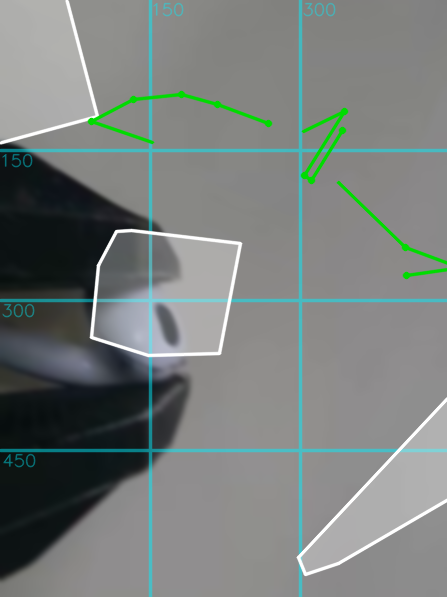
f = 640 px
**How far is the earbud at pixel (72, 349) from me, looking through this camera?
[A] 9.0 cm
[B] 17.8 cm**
[A] 9.0 cm

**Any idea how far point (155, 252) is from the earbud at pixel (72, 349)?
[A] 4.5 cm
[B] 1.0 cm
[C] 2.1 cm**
[C] 2.1 cm

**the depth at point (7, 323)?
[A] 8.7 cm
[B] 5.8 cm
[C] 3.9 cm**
[A] 8.7 cm

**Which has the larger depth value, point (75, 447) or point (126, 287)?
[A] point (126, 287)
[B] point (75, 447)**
[A] point (126, 287)

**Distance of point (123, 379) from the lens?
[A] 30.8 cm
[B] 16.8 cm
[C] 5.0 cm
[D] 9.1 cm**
[D] 9.1 cm

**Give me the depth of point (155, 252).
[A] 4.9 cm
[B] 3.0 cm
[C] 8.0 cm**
[C] 8.0 cm

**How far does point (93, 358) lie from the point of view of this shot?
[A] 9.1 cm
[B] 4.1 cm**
[A] 9.1 cm

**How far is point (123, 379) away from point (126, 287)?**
1.3 cm

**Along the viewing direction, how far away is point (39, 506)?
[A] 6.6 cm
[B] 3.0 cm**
[A] 6.6 cm

